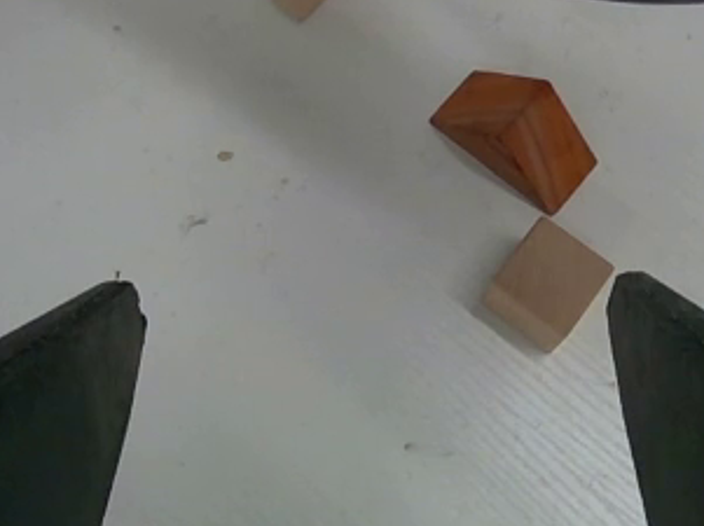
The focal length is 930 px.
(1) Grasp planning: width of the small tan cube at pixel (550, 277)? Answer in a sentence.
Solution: The small tan cube at pixel (550, 277) is roughly 1 in across.
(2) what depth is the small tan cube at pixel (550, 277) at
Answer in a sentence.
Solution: The camera is separated from the small tan cube at pixel (550, 277) by 12 in.
